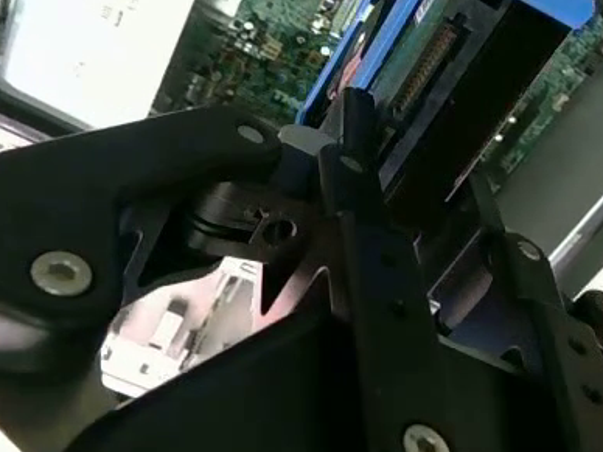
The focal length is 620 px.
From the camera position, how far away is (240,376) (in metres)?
0.074

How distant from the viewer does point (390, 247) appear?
9.5cm

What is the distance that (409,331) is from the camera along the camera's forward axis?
0.265 ft

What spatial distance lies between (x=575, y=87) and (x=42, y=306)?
1.447ft

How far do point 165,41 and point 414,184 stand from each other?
0.209 meters

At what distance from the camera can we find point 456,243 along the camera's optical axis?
0.438ft

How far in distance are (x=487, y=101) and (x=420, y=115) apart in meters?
0.014

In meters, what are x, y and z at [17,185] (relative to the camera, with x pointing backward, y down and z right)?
(-0.081, -0.005, -0.036)

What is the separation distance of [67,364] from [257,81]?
40.5cm

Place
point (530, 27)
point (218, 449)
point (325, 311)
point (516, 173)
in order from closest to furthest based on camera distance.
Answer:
point (218, 449), point (325, 311), point (530, 27), point (516, 173)

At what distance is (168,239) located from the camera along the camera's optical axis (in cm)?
10.7

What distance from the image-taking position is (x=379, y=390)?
0.071 metres

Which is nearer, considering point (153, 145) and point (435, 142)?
point (153, 145)

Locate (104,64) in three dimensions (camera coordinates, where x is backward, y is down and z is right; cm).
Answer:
(-31.5, -8.2, -9.9)

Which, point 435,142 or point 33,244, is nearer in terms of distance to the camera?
point 33,244

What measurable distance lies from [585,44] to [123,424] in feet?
1.429

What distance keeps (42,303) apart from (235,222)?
4.4cm

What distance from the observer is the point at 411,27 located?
0.145 m

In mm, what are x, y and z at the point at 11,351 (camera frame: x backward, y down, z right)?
(-70, 14, -31)

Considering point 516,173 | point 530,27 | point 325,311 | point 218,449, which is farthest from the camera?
point 516,173

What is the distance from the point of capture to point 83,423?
0.071 meters

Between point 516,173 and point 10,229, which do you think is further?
point 516,173

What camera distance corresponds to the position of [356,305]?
0.266ft
